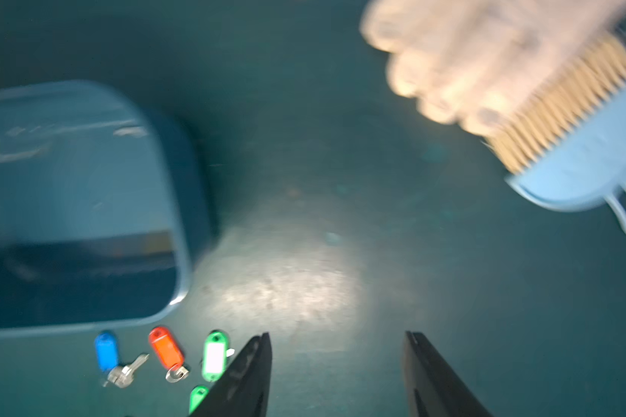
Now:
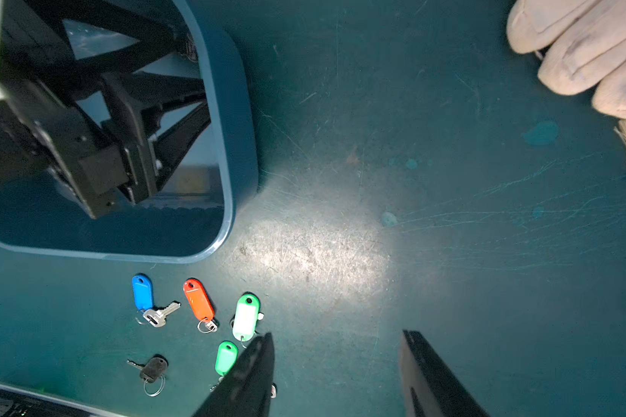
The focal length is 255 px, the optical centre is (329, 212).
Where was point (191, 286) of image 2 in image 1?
[158, 334]
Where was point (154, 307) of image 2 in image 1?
[120, 364]
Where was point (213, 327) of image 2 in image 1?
[183, 374]
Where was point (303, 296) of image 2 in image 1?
[268, 323]
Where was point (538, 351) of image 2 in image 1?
[478, 334]
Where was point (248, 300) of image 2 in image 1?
[216, 338]
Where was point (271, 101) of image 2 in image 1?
[216, 153]
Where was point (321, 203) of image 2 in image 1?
[271, 233]
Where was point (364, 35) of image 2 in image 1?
[285, 94]
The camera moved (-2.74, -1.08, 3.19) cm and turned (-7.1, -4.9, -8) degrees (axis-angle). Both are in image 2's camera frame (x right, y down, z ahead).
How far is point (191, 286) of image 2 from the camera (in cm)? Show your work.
In image 1: (158, 334)
Lens distortion: small, but non-square pixels can throw off triangulation
Estimated depth ≈ 27.1 cm
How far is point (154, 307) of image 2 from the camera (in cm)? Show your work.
In image 1: (120, 364)
Lens distortion: small, but non-square pixels can throw off triangulation
Estimated depth ≈ 29.3 cm
